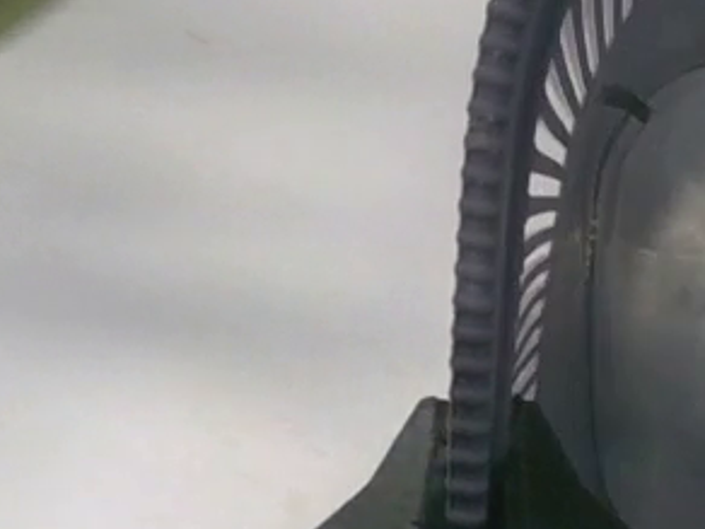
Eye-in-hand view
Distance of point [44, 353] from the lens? 51.3 cm.
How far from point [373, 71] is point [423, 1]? 3.7 cm.
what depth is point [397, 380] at 45.3 cm.
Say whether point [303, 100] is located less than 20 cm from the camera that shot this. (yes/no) No.
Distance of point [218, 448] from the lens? 48.1 cm.
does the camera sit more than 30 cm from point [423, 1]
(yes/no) Yes.
